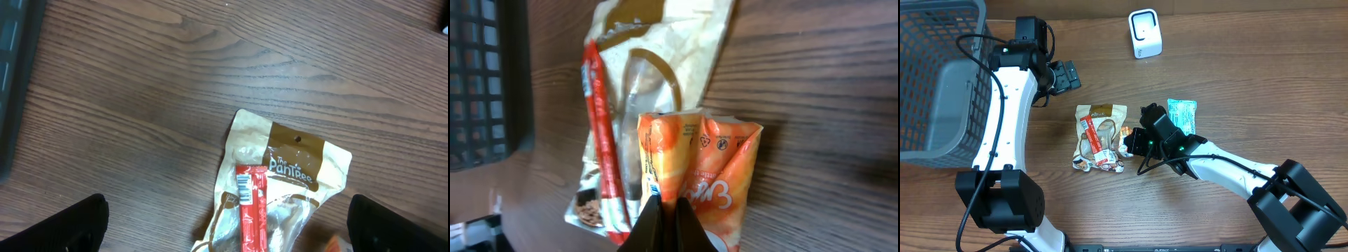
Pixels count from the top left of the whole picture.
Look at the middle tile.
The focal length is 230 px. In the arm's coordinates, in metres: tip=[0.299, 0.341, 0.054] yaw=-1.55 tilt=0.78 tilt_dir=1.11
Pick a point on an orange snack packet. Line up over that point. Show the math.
Orange snack packet: at (711, 164)
Where the gripper would land: (738, 174)
Error right in the picture ≈ 0.009 m (measured in the arm's xy plane; from this camera angle, the point appears left of the landing spot)
Error up in the picture ≈ 0.018 m
Picture right, in the arm's axes = (cos(yaw), sin(yaw)) = (cos(-1.55), sin(-1.55)) = (0.021, -1.000)
Picture up, in the arm's axes = (-sin(yaw), cos(yaw)) = (1.000, 0.021)
Move = error right · picture right + error up · picture up = 0.009 · (0.021, -1.000) + 0.018 · (1.000, 0.021) = (0.018, -0.009) m
New position = tip + move = (0.299, 0.341) + (0.018, -0.009) = (0.317, 0.332) m
Distance to move = √(0.018² + (-0.009)²) = 0.02012 m
Lined up already (within 0.02 m)? 0.02012 ≥ 0.02, so no
